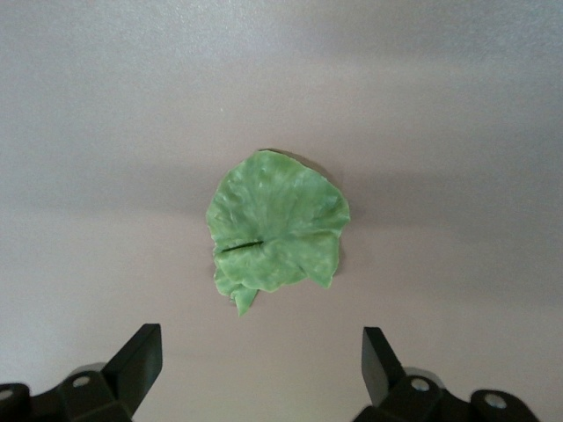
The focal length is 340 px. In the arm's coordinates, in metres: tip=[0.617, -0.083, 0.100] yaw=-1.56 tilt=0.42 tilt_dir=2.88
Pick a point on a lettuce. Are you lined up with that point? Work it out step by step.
Lettuce: at (277, 230)
Spot straight below the gripper: (284, 240)
Error right in the image ≈ -0.005 m
Error up in the image ≈ 0.007 m
Image right, in the arm's axes = (cos(yaw), sin(yaw)) = (cos(-1.56), sin(-1.56)) = (0.011, -1.000)
Image up, in the arm's axes = (-sin(yaw), cos(yaw)) = (1.000, 0.011)
Move = error right × image right + error up × image up = -0.005 × (0.011, -1.000) + 0.007 × (1.000, 0.011) = (0.007, 0.005) m
Goal = tip + move = (0.617, -0.083) + (0.007, 0.005) = (0.624, -0.078) m
Length of the move = √(0.007² + 0.005²) = 0.009 m
Lined up (within 0.02 m)? 0.009 < 0.02, so yes
